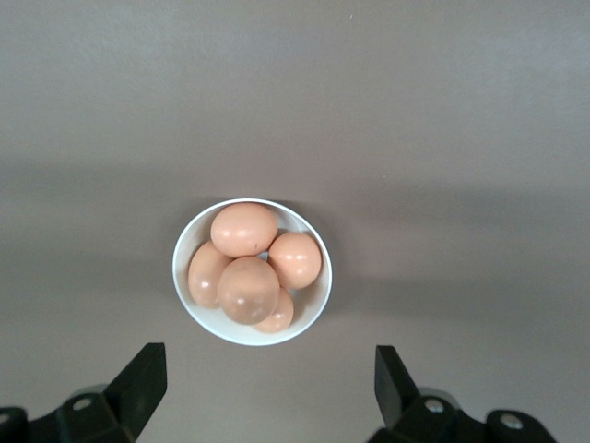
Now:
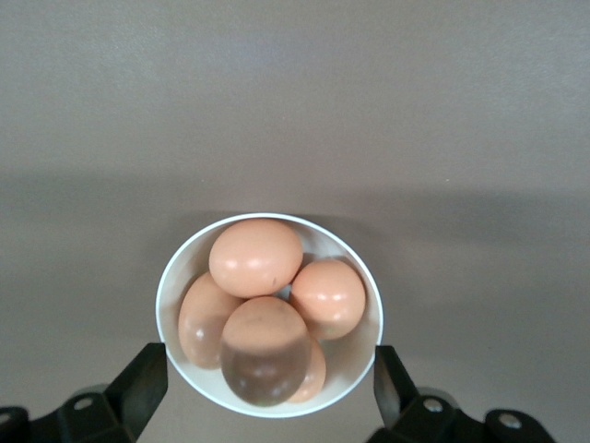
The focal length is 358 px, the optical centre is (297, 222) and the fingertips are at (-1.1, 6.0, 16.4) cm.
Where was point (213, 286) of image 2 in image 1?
[213, 249]
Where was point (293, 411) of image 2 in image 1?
[268, 339]
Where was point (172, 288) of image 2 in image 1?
[184, 251]
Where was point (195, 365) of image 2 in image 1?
[201, 306]
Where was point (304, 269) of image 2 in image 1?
[278, 238]
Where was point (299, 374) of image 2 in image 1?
[270, 305]
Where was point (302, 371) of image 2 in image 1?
[273, 304]
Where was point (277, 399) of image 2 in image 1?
[255, 318]
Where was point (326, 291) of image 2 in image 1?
[292, 253]
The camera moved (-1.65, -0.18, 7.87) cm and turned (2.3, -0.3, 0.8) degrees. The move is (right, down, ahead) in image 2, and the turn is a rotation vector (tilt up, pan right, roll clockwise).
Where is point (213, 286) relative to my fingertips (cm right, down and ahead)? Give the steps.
Match in image 1: (213, 249)
Lens distortion: small
Corrected for the turn = (213, 249) rotated by (-2.3, 0.3, -0.8) degrees = (215, 265)
Disparity in y = 265 - 286 = -21 px
Pixels from centre = 265 - 222 = 43 px
Depth = (focal length * move down - pixels from centre * move ahead) / disparity = (358 * (-0.18) - 43 * 7.87) / (-21) = (-64.44 - 338.41) / (-21) = -402.85 / (-21) = 19.2 cm
Right of the camera = (x - centre x) * depth / focal length = (213 - 297) * 19.2 / 358 = -4.5 cm
Down from the camera = (y - centre y) * depth / focal length = (286 - 222) * 19.2 / 358 = 3.4 cm
From the fingertips = (right, down, depth) - fingertips = (-4.5, 3.4, 19.2) - (-1.1, 6.0, 16.4) = (-3.4, -2.6, 2.8) cm
If I closed now, would that point be between the fingertips? no
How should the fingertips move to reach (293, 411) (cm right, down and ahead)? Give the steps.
Match in image 1: (268, 339)
Lens distortion: small
Corrected for the turn = (268, 339) rotated by (-2.3, 0.3, -0.8) degrees = (271, 355)
Disparity in y = 355 - 411 = -56 px
Pixels from centre = 355 - 222 = 133 px
Depth = (focal length * move down - pixels from centre * move ahead) / disparity = (358 * (-0.18) - 133 * 7.87) / (-56) = (-64.44 - 1046.71) / (-56) = -1111.15 / (-56) = 19.8 cm
Right of the camera = (x - centre x) * depth / focal length = (293 - 297) * 19.8 / 358 = -0.2 cm
Down from the camera = (y - centre y) * depth / focal length = (411 - 222) * 19.8 / 358 = 10.5 cm
From the fingertips = (right, down, depth) - fingertips = (-0.2, 10.5, 19.8) - (-1.1, 6.0, 16.4) = (0.9, 4.5, 3.4) cm
If I closed now, would that point be between the fingertips? no
